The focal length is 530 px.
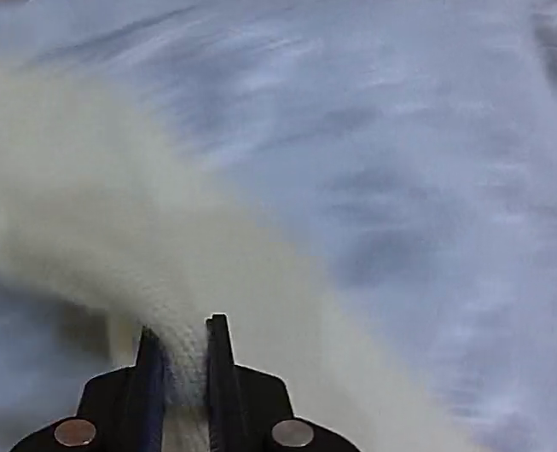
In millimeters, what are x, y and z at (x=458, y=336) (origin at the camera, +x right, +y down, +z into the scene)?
(98, 59, 267)

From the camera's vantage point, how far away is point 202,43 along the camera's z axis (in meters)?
0.24

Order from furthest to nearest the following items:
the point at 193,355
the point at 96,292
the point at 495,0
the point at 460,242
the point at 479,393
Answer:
the point at 495,0 → the point at 460,242 → the point at 479,393 → the point at 96,292 → the point at 193,355

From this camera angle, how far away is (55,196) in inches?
5.96

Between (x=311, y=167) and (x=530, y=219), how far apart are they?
0.771 feet

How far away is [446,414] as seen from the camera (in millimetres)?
230

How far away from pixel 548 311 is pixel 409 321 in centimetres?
17.2

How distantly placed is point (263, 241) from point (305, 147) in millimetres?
73

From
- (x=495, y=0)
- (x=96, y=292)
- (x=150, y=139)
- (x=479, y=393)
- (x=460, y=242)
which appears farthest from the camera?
(x=495, y=0)

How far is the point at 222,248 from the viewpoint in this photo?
0.596 feet

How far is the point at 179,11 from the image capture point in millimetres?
258

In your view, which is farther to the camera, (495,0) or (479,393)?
(495,0)

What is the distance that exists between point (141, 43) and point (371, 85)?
0.15 meters

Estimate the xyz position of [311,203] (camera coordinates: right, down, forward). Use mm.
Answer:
(15, -10, 238)

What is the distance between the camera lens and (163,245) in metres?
0.17

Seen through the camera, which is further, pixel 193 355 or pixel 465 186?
pixel 465 186

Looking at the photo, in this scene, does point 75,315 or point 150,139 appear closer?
point 75,315

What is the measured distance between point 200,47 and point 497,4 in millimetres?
576

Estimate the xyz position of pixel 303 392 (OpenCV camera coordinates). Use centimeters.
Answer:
(1.0, 5.8, 17.8)

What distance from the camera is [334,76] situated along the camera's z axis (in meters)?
0.29

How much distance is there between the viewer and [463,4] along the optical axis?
1.751ft

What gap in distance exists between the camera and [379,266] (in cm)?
24.8

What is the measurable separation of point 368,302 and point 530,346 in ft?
0.52
